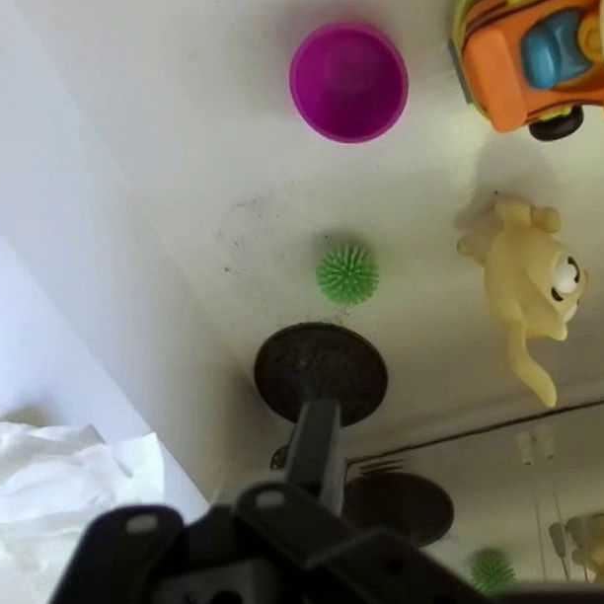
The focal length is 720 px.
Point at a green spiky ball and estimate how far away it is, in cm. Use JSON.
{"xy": [348, 269], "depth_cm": 42.5}
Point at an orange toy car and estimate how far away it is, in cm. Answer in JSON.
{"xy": [589, 37], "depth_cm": 29.8}
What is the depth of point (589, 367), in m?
0.487
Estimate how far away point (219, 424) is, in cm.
44.0
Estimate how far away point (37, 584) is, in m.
0.329
